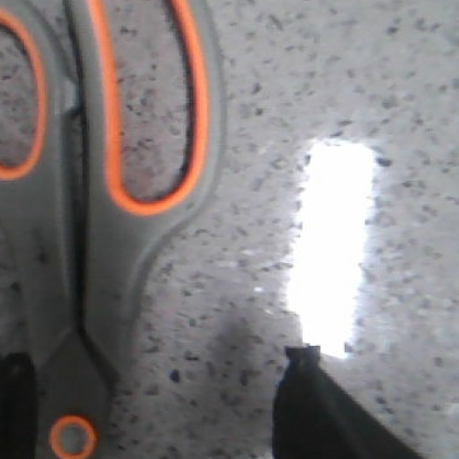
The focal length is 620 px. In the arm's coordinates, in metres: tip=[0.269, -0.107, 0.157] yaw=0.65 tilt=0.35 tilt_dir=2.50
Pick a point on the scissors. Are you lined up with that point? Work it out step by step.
Scissors: at (80, 301)
Where the gripper would land: (169, 352)
Offset right in the picture ≈ -0.022 m
Offset up in the picture ≈ 0.013 m
Picture right, in the arm's axes = (cos(yaw), sin(yaw)) = (cos(0.65), sin(0.65)) = (0.796, 0.605)
Picture up, in the arm's axes = (-sin(yaw), cos(yaw)) = (-0.605, 0.796)
Move = offset right · picture right + offset up · picture up = -0.022 · (0.796, 0.605) + 0.013 · (-0.605, 0.796) = (-0.025, -0.003) m
Goal = tip + move = (0.269, -0.107) + (-0.025, -0.003) = (0.244, -0.110) m
Distance to move = √((-0.025)² + (-0.003)²) = 0.025 m
Lined up (within 0.02 m)? 0.025 ≥ 0.02, so no
